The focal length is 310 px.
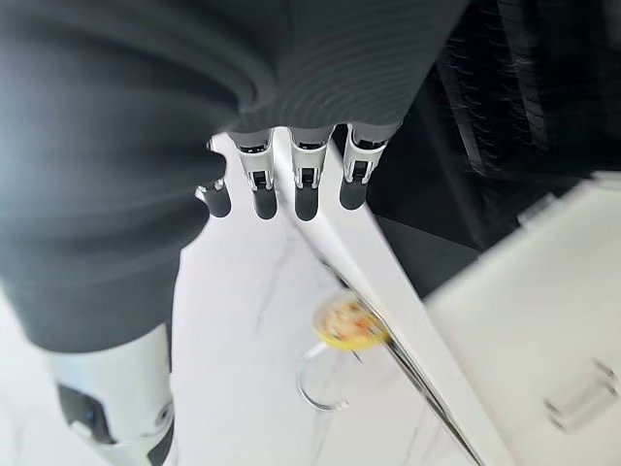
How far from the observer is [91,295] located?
0.160ft

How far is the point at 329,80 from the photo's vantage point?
0.231ft

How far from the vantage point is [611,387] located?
1.869 ft

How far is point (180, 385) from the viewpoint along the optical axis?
0.646 meters

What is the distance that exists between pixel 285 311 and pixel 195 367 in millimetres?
219

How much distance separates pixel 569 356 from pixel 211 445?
72.3 centimetres

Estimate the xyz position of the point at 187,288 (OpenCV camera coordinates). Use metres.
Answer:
(-0.213, 0.077, 0.609)

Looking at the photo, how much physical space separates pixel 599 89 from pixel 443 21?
474mm

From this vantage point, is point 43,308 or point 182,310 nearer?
point 43,308

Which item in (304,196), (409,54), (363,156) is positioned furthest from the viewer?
(304,196)

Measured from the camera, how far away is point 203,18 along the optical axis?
1.68 inches

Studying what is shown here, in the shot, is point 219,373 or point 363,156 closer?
point 363,156

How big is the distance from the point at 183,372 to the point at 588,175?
73.3 cm

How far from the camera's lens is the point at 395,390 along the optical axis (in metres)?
0.741

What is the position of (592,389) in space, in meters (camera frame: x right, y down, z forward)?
(0.553, 0.260, 0.570)

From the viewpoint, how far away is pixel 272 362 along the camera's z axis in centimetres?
67.7

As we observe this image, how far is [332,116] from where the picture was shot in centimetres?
8.5

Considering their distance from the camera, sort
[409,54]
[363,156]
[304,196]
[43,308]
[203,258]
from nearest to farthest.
1. [43,308]
2. [409,54]
3. [363,156]
4. [304,196]
5. [203,258]

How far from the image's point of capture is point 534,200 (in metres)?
0.411

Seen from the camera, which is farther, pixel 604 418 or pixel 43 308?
pixel 604 418

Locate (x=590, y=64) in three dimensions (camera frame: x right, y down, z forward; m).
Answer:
(0.347, -0.219, 0.355)

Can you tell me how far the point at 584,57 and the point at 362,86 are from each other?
46.2 cm

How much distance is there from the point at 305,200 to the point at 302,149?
40mm
